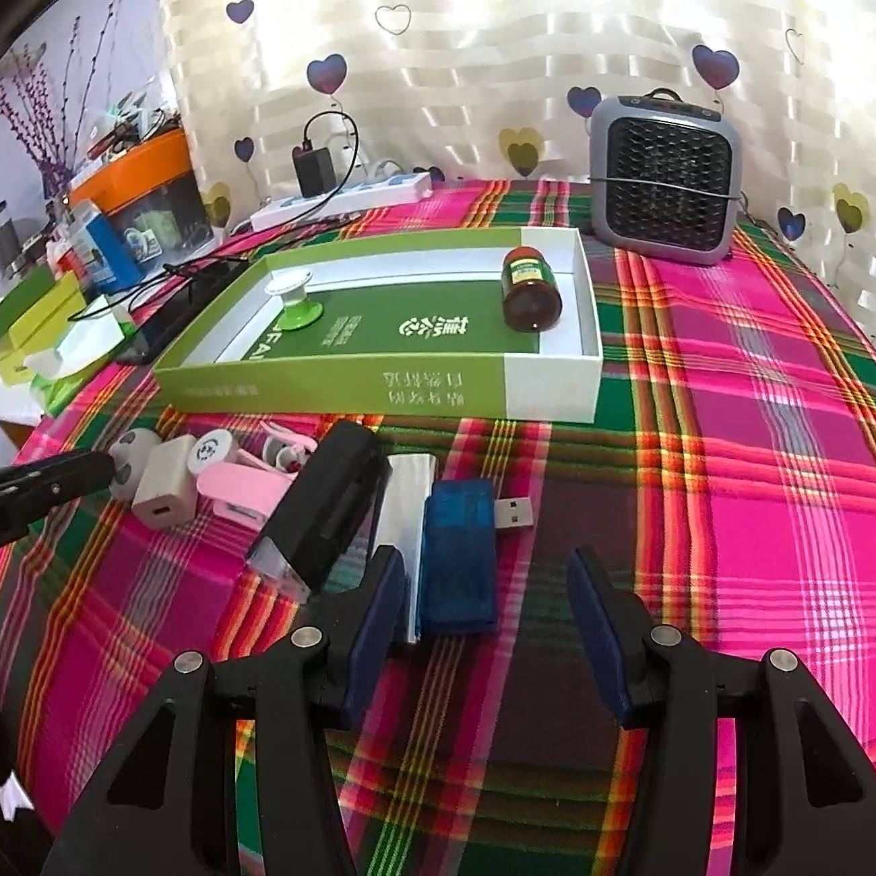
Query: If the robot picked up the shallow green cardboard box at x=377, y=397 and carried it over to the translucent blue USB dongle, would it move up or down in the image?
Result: down
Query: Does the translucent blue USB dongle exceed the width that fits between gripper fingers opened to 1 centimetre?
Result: yep
